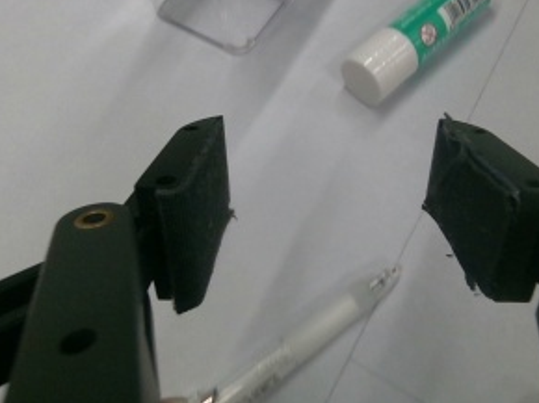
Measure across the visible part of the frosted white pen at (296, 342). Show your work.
True size ~ 1.2 cm
Endpoints: (290, 333), (308, 359)
Size in the image = sqrt((308 - 290)**2 + (359 - 333)**2) = 32 px
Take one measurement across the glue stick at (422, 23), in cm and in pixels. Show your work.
True size ~ 2.3 cm
Endpoints: (409, 8), (442, 46)
Size in the image = sqrt((442 - 409)**2 + (46 - 8)**2) = 50 px
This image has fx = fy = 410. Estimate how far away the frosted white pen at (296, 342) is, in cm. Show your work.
Depth = focal length * true size / size in the image = 410 * 1.2 / 32 = 15.4 cm
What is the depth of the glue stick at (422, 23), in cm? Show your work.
Depth = focal length * true size / size in the image = 410 * 2.3 / 50 = 18.9 cm
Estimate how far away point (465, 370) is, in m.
0.15
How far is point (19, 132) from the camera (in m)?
0.19
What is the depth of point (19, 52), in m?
0.21
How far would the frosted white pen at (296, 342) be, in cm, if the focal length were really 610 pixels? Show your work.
Depth = focal length * true size / size in the image = 610 * 1.2 / 32 = 22.9 cm
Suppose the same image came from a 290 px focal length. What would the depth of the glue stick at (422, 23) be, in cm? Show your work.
Depth = focal length * true size / size in the image = 290 * 2.3 / 50 = 13.3 cm
